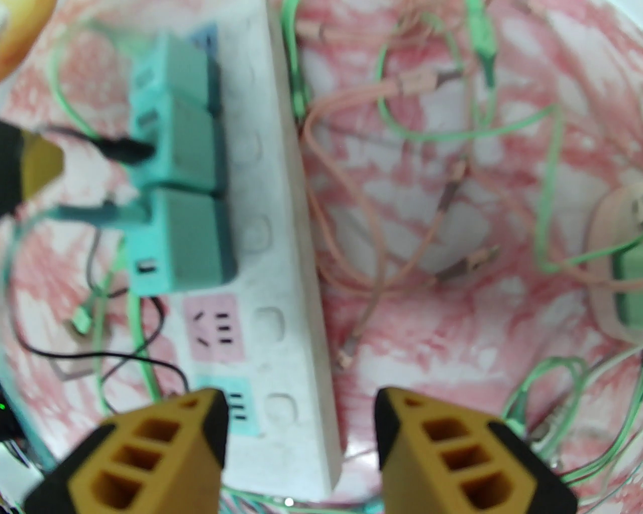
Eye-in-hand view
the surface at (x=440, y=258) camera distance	167 millimeters.
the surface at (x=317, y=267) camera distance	182 millimeters.
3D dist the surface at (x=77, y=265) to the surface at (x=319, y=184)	204 millimeters.
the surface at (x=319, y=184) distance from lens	186 millimeters.
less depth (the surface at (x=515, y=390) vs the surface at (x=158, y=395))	The surface at (x=515, y=390).
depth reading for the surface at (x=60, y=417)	229 millimeters.
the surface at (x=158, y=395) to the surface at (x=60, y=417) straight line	163 millimeters.
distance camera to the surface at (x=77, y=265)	227 millimeters.
